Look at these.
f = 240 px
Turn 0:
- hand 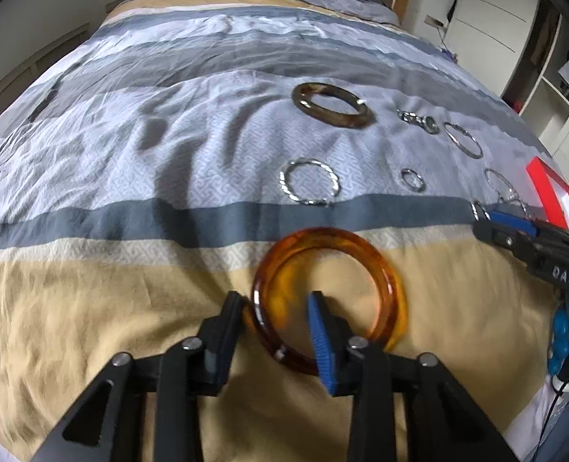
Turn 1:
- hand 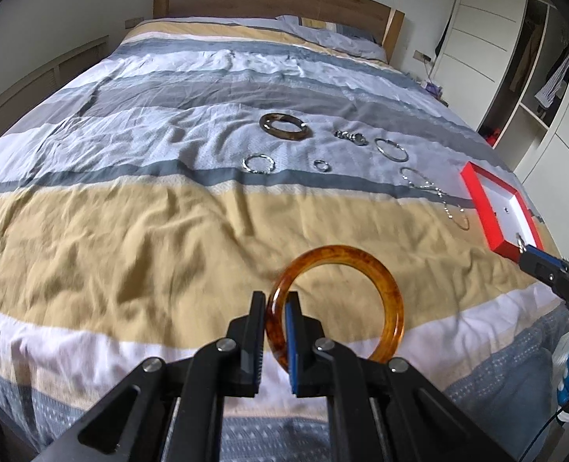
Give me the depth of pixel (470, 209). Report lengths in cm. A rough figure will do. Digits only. 33
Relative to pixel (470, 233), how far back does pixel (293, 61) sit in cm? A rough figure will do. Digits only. 42
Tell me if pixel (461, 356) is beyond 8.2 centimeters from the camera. yes
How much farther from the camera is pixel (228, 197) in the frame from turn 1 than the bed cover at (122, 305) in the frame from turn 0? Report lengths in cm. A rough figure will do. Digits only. 15
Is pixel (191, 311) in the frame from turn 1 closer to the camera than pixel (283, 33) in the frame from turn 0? yes
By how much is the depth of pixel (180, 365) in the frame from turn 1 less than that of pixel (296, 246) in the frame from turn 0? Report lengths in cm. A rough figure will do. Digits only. 6
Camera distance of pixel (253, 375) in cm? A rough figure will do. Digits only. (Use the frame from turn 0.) 9
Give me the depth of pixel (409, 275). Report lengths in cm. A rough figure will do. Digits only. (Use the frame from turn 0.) 12
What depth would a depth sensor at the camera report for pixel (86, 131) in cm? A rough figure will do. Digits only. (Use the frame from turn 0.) 15
